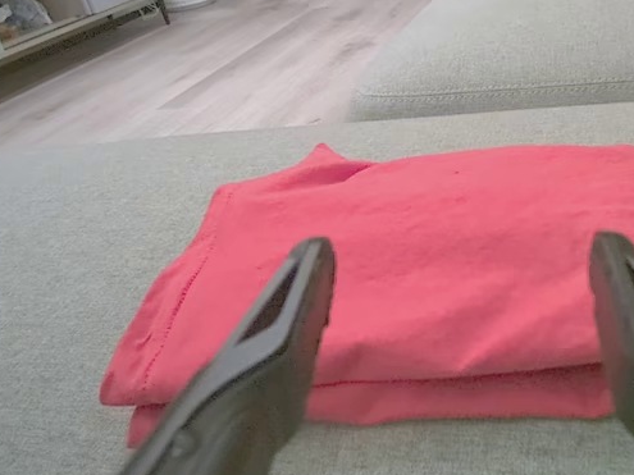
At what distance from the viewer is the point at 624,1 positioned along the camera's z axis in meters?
0.637

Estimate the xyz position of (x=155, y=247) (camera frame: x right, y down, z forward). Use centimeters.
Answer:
(-8.3, 0.5, 36.1)

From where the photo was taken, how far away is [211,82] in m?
2.094

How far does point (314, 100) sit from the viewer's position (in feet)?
5.634

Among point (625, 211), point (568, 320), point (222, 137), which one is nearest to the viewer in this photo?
point (568, 320)

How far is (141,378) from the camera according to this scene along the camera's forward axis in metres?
0.228

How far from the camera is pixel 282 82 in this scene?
6.337 feet

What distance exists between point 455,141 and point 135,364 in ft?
0.801

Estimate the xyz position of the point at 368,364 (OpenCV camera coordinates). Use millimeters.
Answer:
(17, 41, 209)

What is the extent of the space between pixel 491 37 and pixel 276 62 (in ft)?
5.198

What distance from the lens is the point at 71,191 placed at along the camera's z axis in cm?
47.4

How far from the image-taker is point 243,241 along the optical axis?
27.7 cm

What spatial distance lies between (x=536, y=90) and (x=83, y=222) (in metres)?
0.403

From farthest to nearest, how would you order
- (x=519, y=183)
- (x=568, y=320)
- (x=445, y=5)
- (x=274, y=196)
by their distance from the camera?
(x=445, y=5) → (x=274, y=196) → (x=519, y=183) → (x=568, y=320)

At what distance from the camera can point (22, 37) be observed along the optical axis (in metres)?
2.565

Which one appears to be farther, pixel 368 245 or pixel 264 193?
pixel 264 193

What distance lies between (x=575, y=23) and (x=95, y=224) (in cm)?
50.4

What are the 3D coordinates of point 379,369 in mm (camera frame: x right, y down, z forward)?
(21, 43, 208)

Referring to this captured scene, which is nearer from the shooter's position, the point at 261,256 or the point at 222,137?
the point at 261,256

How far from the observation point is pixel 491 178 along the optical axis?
0.253 m

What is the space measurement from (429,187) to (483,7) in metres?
0.586

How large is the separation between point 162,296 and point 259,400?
192 millimetres

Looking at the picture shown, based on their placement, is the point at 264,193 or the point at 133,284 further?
the point at 133,284
